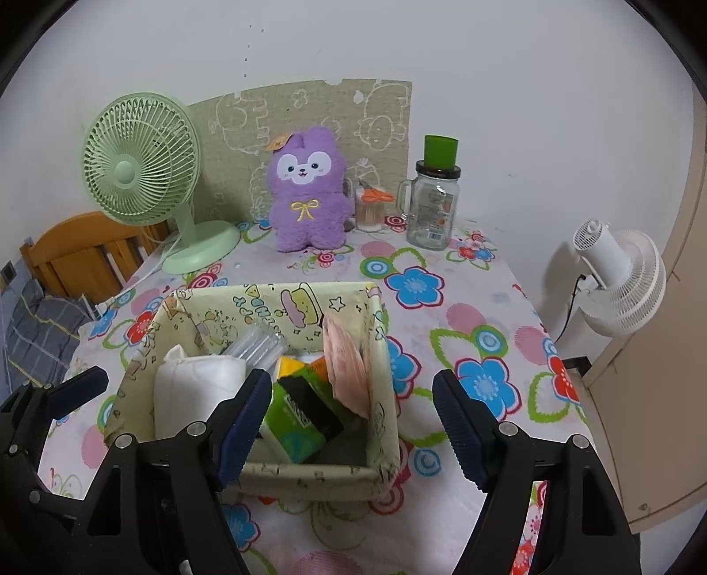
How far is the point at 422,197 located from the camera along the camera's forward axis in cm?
39.0

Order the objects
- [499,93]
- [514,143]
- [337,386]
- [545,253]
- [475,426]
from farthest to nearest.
[545,253] → [514,143] → [499,93] → [337,386] → [475,426]

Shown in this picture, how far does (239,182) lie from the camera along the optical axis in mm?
492

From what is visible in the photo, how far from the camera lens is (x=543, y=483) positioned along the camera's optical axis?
161mm

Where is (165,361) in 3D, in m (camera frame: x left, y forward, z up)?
(0.149, 0.176, -0.046)

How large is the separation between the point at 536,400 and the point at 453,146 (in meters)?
0.35

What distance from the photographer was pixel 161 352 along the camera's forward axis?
7.54 inches

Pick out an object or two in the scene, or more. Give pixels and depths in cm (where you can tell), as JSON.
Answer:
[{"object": "white fan", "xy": [619, 274]}, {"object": "purple plush toy", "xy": [307, 189], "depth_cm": 39.7}, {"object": "pink packet", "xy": [347, 371], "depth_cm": 17.6}, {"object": "table", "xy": [486, 310], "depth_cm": 33.2}, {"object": "green tissue pack", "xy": [300, 415], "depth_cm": 15.9}, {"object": "fabric basket", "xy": [282, 473], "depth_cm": 11.2}]

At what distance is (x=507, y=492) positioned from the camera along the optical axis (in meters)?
0.05

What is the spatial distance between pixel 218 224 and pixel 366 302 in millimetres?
427

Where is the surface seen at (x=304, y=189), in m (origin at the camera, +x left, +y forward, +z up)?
(0.074, 0.397, 0.178)

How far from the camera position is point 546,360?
26.6cm

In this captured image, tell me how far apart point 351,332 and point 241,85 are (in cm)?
48.8

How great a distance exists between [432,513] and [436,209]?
39.3 cm

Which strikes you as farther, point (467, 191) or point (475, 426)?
point (467, 191)

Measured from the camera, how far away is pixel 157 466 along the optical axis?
5.6 centimetres

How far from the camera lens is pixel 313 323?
0.24 meters

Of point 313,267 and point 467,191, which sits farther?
point 467,191
